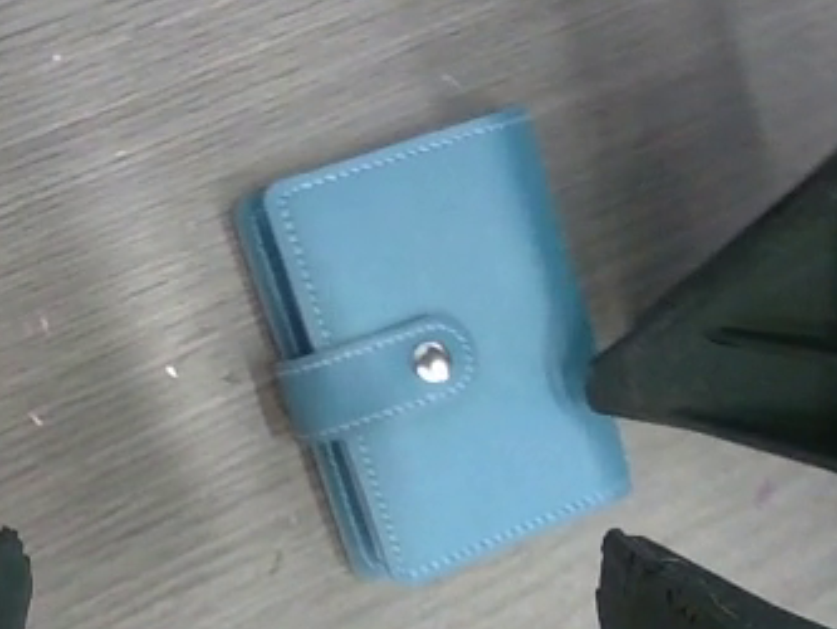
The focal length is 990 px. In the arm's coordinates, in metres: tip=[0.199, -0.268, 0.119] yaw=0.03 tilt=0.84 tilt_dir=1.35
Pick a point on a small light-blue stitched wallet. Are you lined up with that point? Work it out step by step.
Small light-blue stitched wallet: pixel (436, 348)
Where the gripper would land, going straight down: (202, 486)
Error right in the image ≈ 0.055 m
Error up in the image ≈ 0.034 m
Image right, in the arm's axes = (cos(yaw), sin(yaw)) = (cos(0.03), sin(0.03)) = (1.000, 0.030)
Image up, in the arm's axes = (-sin(yaw), cos(yaw)) = (-0.030, 1.000)
Move = error right · image right + error up · image up = 0.055 · (1.000, 0.030) + 0.034 · (-0.030, 1.000) = (0.054, 0.036) m
Target = tip + move = (0.199, -0.268) + (0.054, 0.036) = (0.253, -0.232) m
Length of the move = √(0.054² + 0.036²) = 0.065 m
Lined up (within 0.02 m)? 0.065 ≥ 0.02, so no
